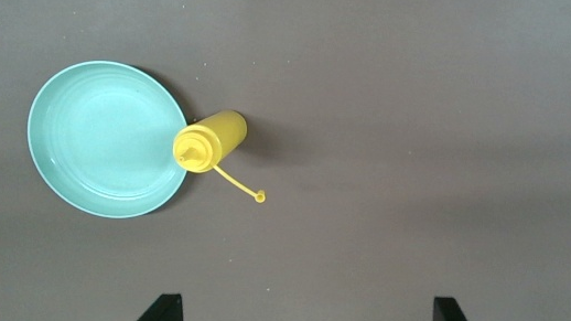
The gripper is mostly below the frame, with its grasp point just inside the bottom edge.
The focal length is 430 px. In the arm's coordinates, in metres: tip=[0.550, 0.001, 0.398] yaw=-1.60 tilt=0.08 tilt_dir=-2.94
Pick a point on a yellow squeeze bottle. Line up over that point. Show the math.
Yellow squeeze bottle: at (201, 143)
Going straight down, the gripper lands at: (323, 138)
Offset right in the picture: about -0.113 m
Offset up in the picture: about 0.022 m
Picture right, in the arm's axes = (cos(yaw), sin(yaw)) = (cos(-1.60), sin(-1.60)) = (-0.029, -1.000)
Picture up, in the arm's axes = (-sin(yaw), cos(yaw)) = (1.000, -0.029)
Move = offset right * picture right + offset up * picture up = -0.113 * (-0.029, -1.000) + 0.022 * (1.000, -0.029) = (0.025, 0.112) m
New position = tip + move = (0.550, 0.001) + (0.025, 0.112) = (0.575, 0.113) m
Length of the move = sqrt(0.025^2 + 0.112^2) = 0.115 m
Lined up before the move (within 0.02 m)? 0.115 >= 0.02, so no
